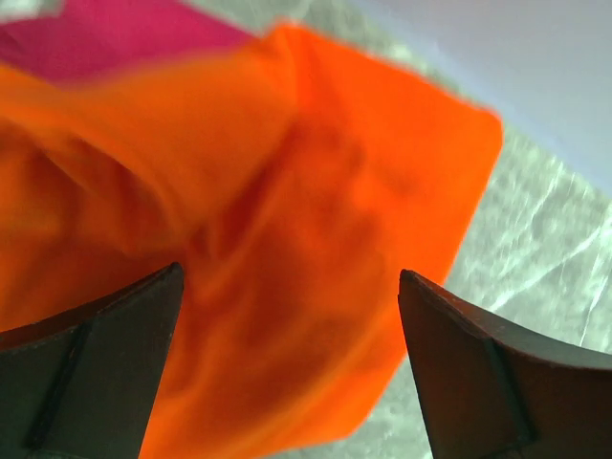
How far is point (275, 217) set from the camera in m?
0.170

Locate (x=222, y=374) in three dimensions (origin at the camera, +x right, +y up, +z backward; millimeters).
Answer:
(-37, -64, -168)

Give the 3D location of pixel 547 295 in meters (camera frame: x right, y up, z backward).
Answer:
(0.200, -0.053, -0.306)

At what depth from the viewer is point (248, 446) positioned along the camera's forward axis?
17.3cm

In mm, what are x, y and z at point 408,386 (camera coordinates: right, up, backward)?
(78, -115, -277)

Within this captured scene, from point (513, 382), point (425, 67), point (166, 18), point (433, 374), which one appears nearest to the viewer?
point (513, 382)

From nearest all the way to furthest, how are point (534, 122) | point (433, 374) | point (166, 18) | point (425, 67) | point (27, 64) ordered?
1. point (433, 374)
2. point (27, 64)
3. point (166, 18)
4. point (425, 67)
5. point (534, 122)

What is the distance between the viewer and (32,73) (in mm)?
158

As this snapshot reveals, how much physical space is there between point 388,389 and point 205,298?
0.564ft

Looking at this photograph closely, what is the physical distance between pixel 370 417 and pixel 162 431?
163 millimetres

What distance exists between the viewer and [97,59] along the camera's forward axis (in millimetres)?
165

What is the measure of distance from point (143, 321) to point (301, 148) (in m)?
0.101

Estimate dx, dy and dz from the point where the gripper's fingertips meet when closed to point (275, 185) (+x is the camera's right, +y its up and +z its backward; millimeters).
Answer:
(-7, 38, -20)

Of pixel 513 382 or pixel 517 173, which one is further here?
pixel 517 173

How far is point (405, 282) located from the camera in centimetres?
14.0

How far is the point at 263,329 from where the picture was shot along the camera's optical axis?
172 millimetres

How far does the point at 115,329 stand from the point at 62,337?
0.019 metres

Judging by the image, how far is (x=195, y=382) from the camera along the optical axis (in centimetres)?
16.4

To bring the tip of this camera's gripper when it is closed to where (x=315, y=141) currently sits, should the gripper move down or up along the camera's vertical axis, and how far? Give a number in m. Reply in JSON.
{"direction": "up", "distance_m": 0.060}

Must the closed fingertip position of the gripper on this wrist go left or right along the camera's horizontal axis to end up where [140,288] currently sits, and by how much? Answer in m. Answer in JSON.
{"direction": "left", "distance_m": 0.045}

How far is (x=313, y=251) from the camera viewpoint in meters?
0.175

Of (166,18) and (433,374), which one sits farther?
(166,18)

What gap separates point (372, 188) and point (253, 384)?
0.354ft

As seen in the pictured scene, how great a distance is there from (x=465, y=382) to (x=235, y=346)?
0.109m

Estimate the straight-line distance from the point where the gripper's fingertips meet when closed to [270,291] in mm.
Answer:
26

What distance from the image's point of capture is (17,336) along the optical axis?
7.9cm

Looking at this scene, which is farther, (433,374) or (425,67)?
(425,67)
